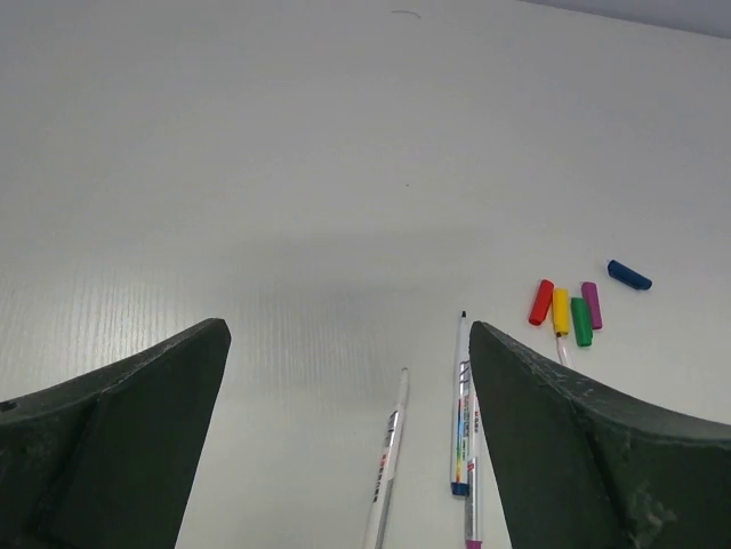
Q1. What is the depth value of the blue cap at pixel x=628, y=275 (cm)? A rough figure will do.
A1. 41 cm.

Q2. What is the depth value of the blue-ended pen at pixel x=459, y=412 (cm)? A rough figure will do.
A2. 32 cm.

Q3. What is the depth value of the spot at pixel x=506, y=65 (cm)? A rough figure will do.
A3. 52 cm.

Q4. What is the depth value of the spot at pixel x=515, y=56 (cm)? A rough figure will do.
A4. 53 cm.

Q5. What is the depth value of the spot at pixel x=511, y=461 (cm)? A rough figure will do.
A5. 11 cm.

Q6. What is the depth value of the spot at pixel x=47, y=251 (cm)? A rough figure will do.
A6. 31 cm.

